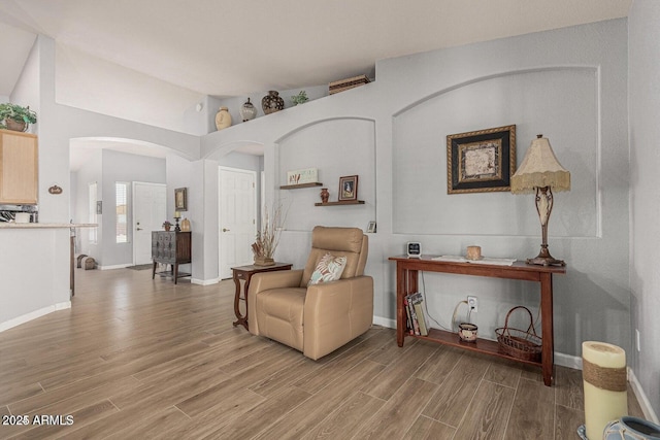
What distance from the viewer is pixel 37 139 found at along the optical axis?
3.83m

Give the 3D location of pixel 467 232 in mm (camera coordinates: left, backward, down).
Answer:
(-1290, -2955, 116)

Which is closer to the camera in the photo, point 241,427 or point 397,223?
point 241,427

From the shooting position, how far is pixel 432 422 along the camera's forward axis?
1.75 metres

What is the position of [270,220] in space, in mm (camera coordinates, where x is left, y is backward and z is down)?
(877, -4664, 0)

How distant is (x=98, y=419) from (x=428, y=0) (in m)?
3.58

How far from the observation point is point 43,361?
8.23ft

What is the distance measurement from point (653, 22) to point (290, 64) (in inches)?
123

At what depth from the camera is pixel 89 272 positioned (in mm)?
7145

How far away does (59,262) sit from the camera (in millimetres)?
3939

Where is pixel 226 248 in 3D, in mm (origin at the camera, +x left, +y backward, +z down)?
(1979, -6020, 551)

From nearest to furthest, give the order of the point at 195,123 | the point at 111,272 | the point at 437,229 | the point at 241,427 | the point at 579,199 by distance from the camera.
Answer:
the point at 241,427, the point at 579,199, the point at 437,229, the point at 195,123, the point at 111,272

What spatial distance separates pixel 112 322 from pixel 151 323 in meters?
0.44

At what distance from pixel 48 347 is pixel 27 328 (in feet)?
2.75

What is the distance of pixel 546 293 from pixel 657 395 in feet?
2.27

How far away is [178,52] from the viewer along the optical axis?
3.69 metres

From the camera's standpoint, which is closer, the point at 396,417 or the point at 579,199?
the point at 396,417

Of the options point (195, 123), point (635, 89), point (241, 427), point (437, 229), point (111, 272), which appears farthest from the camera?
point (111, 272)

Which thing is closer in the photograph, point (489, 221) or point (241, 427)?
point (241, 427)

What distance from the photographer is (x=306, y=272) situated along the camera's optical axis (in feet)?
10.7

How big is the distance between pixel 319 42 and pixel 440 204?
206 centimetres

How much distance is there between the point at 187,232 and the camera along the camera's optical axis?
5695mm

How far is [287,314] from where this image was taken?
2615 mm
